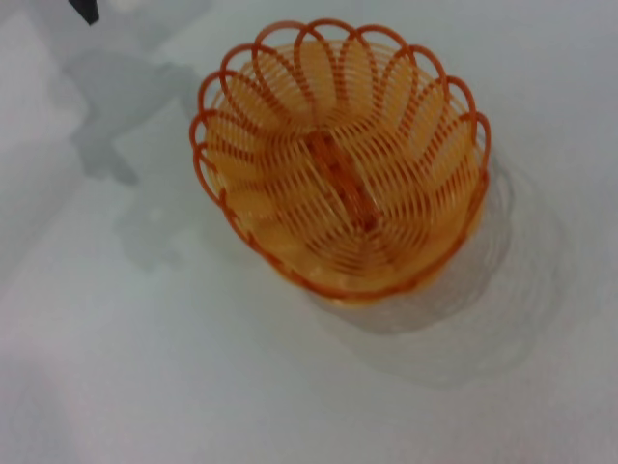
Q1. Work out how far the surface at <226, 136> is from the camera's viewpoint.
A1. approx. 338 mm

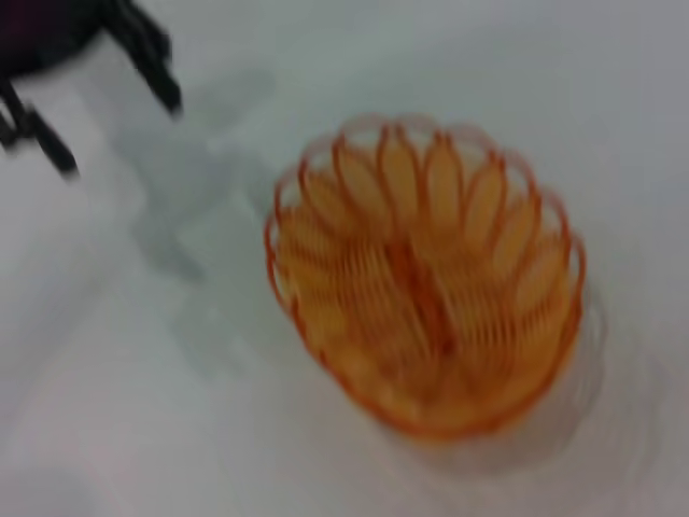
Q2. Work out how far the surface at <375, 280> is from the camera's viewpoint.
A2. approx. 346 mm

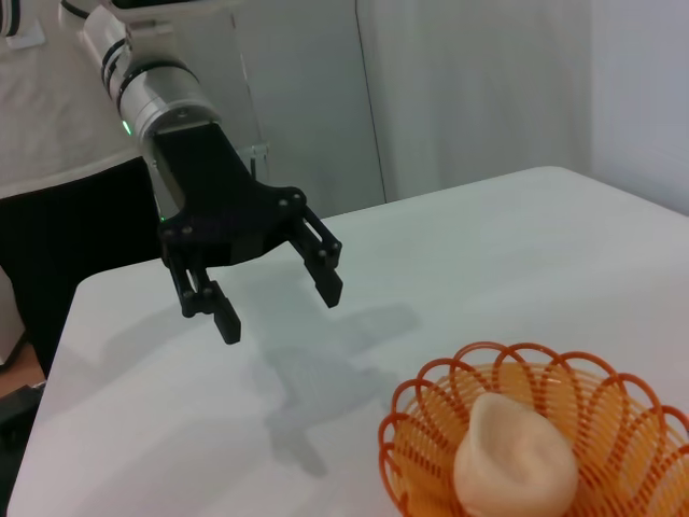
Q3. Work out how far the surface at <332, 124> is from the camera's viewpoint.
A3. approx. 1990 mm

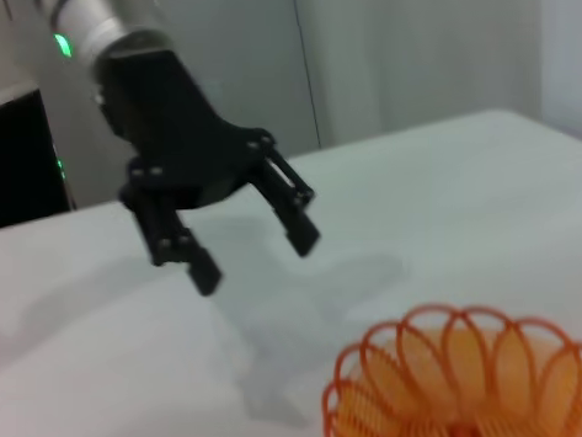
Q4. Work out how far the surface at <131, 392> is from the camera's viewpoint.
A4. approx. 488 mm

